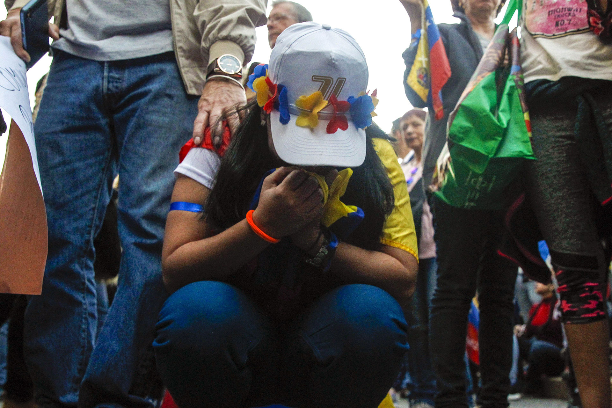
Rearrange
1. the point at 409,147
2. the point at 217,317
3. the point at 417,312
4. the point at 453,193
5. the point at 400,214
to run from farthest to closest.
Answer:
the point at 409,147 → the point at 417,312 → the point at 453,193 → the point at 400,214 → the point at 217,317

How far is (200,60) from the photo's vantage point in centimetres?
150

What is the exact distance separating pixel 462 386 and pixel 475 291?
31 cm

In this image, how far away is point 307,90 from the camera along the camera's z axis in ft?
3.30

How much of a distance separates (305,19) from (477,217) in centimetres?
153

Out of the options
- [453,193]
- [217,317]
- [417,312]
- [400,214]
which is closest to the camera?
[217,317]

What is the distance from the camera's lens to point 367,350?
103cm

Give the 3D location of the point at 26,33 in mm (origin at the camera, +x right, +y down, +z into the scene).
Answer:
(-704, -430, 1326)

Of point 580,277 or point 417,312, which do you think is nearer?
point 580,277

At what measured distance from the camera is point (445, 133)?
6.32ft

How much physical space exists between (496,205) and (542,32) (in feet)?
1.77

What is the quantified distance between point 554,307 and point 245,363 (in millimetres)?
3571

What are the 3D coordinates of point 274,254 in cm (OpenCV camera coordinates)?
(-7, 11, 116)

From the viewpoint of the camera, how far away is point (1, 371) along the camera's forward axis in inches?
105

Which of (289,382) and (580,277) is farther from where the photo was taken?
(580,277)

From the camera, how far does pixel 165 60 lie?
144cm

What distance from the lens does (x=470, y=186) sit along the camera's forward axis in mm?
1611

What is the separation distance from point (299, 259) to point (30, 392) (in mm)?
1218

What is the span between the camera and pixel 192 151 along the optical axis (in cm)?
118

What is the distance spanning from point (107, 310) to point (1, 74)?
3.34ft

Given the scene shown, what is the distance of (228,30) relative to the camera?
4.59ft

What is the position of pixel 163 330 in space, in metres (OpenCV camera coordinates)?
(-0.28, 0.25, 1.02)

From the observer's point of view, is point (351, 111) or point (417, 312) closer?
point (351, 111)
